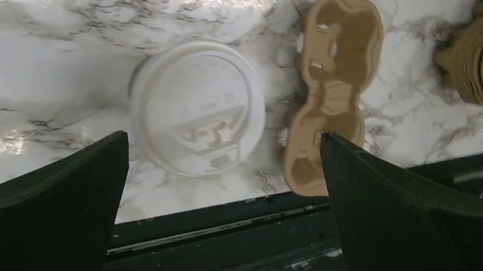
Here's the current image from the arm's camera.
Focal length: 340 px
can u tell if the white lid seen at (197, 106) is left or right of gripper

Left.

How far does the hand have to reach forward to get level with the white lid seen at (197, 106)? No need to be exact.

Looks like 2 in.

